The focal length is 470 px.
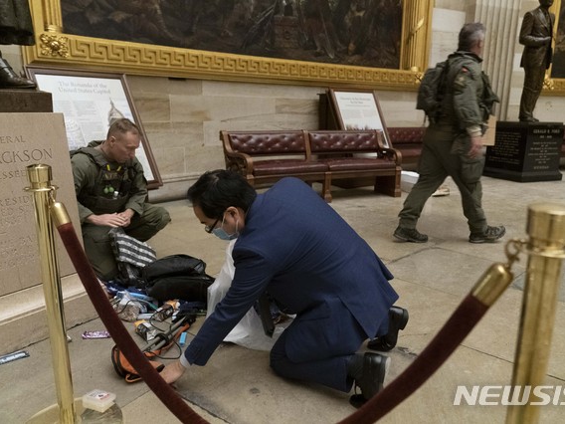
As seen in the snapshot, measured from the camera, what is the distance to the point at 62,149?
8.67 feet

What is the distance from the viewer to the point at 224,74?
6.44m

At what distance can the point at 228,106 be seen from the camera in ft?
22.0

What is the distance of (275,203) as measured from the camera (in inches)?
79.1

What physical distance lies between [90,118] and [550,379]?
185 inches

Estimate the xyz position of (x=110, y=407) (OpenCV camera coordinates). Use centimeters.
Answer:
(-68, 78, 187)

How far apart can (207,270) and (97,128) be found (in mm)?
2435

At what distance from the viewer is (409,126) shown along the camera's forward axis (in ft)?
28.9

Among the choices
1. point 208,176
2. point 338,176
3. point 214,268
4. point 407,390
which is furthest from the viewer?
point 338,176

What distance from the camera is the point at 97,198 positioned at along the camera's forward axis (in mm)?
3436

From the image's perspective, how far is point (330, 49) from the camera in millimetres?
7696

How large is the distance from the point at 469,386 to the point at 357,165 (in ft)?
14.2

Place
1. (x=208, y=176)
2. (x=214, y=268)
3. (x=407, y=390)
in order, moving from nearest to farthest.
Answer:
(x=407, y=390) → (x=208, y=176) → (x=214, y=268)

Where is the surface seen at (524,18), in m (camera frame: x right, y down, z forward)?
(3.86, -3.08, 7.47)

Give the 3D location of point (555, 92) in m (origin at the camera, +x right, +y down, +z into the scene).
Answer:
(5.74, -2.52, 9.86)

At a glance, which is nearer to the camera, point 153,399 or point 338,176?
point 153,399

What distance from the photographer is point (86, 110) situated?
5005mm

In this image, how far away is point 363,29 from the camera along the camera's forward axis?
8.03 meters

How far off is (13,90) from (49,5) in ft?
10.2

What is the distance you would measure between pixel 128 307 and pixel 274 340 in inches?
37.8

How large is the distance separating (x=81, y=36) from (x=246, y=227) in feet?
14.4

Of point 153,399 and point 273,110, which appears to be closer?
point 153,399

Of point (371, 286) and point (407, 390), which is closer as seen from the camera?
point (407, 390)
